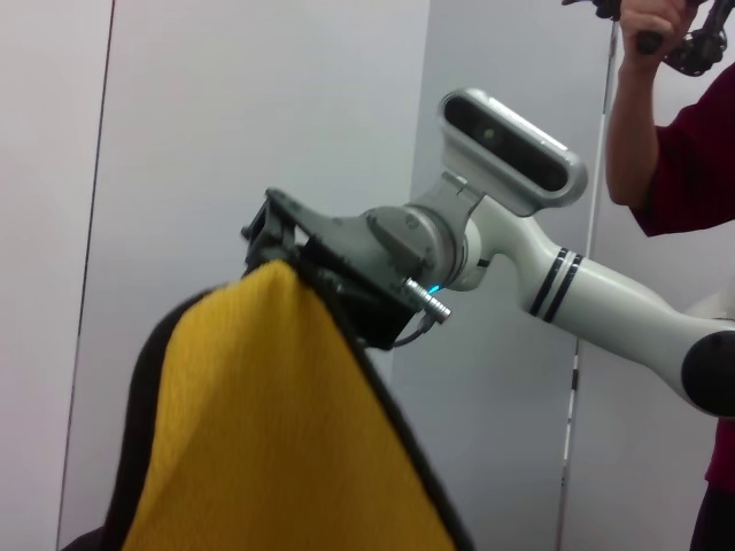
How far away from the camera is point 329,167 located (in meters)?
0.851

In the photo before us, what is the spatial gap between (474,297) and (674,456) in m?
0.451

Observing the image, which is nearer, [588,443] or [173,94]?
[173,94]

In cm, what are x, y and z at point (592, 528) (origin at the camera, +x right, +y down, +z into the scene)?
(44.1, 47.7, 134.4)

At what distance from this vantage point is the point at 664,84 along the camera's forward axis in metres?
1.309

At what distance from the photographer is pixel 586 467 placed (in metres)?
1.362

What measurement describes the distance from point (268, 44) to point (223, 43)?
0.180ft

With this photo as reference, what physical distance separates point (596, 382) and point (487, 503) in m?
0.313

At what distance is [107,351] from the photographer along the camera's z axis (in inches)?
33.09

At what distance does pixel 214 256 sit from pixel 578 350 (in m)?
0.818

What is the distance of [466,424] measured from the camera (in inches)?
53.72

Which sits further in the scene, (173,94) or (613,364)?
(613,364)

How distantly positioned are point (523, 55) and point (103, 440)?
1.053 metres

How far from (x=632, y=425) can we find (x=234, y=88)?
947 millimetres

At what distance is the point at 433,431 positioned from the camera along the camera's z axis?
1.367 meters

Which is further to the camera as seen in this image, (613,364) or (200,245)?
(613,364)

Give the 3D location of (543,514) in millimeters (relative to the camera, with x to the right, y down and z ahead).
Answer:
(352, 454, 1353)

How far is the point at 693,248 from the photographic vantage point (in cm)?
133.6

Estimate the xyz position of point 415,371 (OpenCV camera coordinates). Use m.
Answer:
(0.109, 0.184, 1.382)

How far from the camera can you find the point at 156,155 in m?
0.852

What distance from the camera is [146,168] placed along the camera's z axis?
85.0 centimetres
